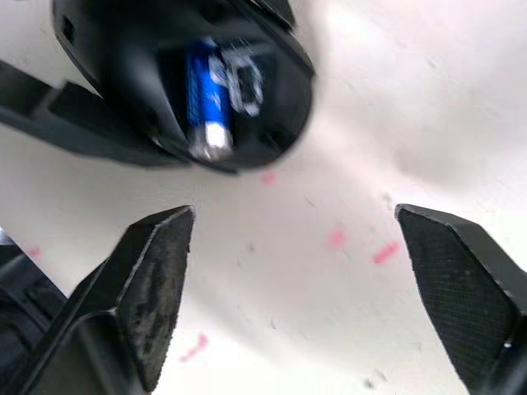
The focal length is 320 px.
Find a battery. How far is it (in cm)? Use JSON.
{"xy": [209, 109], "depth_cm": 11.0}
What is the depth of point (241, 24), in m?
0.100
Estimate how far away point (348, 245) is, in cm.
12.7
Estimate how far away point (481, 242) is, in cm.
6.9
